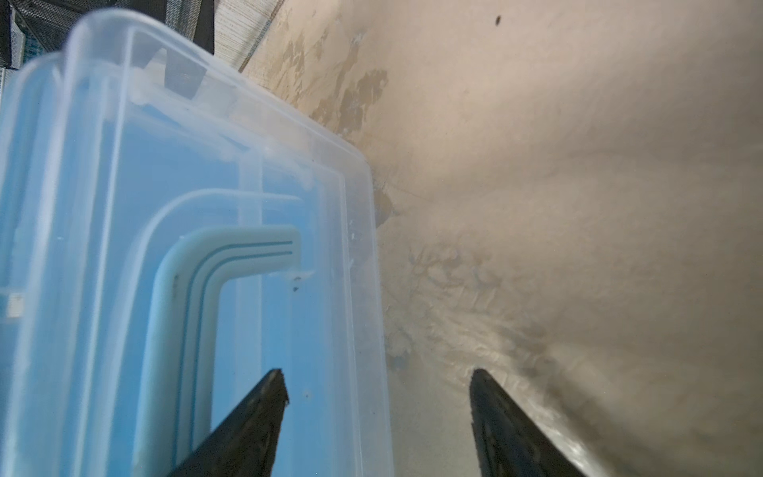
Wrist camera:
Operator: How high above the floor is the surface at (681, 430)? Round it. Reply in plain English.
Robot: Its height is 0.00 m.
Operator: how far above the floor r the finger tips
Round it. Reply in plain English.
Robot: The tips are 0.05 m up.
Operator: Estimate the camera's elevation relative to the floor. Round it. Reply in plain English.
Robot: It's 0.11 m up.
